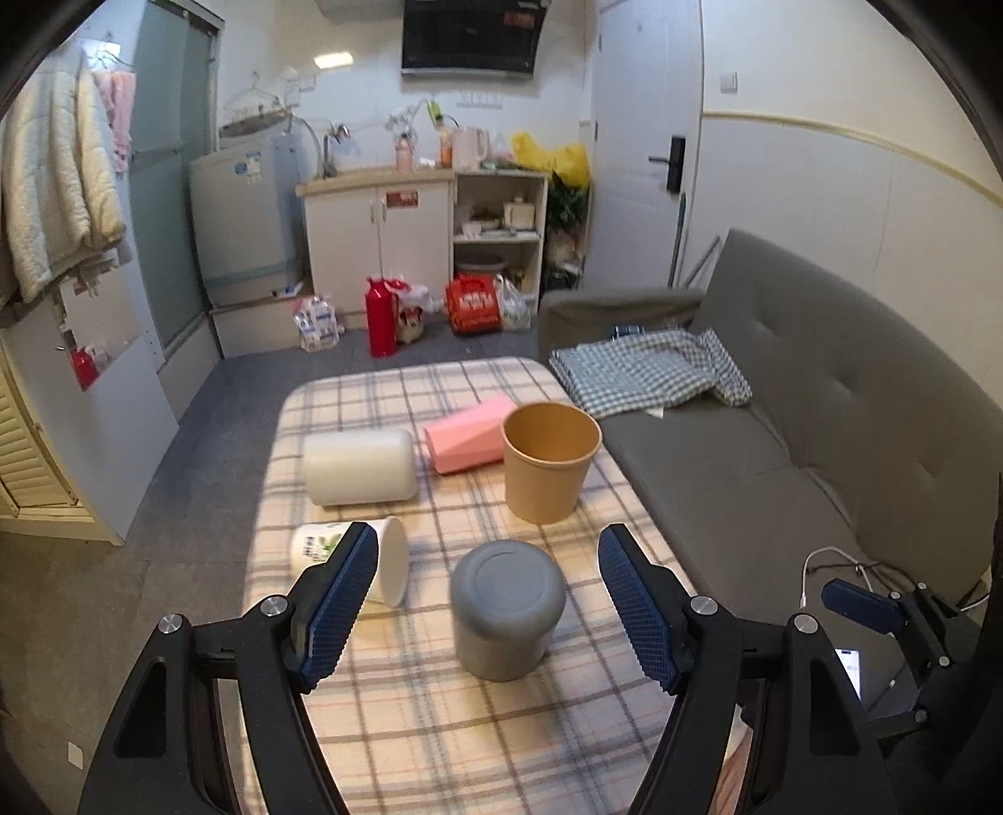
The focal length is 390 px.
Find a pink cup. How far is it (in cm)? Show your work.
Position in the image: (468, 439)
Opposite edges: (464, 410), (486, 463)
Apparent size = √((486 - 464)² + (463 - 410)²) = 57 px
Actual size ≈ 5.9 cm
Depth = focal length · actual size / apparent size = 390 · 5.9 / 57 = 40.4 cm
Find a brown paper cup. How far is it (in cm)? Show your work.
Position in the image: (551, 442)
Opposite edges: (550, 402), (556, 521)
Apparent size = √((556 - 550)² + (521 - 402)²) = 119 px
Actual size ≈ 11.5 cm
Depth = focal length · actual size / apparent size = 390 · 11.5 / 119 = 37.7 cm
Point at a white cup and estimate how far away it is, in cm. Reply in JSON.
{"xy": [315, 541], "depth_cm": 26.8}
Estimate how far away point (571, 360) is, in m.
0.99
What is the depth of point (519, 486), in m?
0.34
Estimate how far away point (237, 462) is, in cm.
111.8
